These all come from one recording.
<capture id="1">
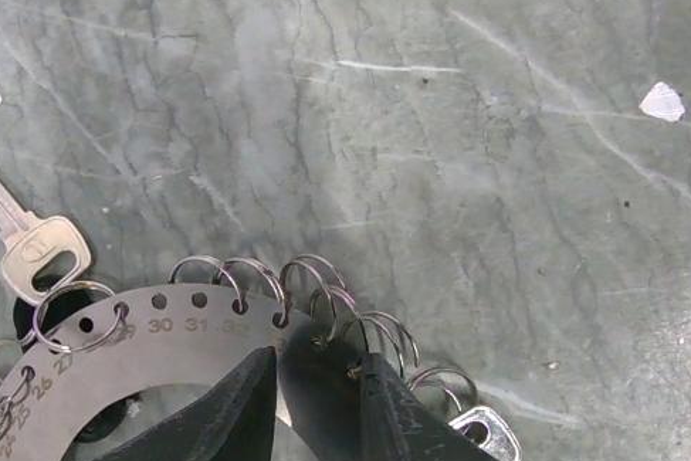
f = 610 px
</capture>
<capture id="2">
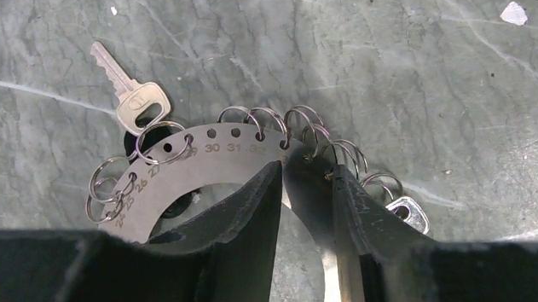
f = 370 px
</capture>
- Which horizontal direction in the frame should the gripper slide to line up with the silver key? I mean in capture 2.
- Right
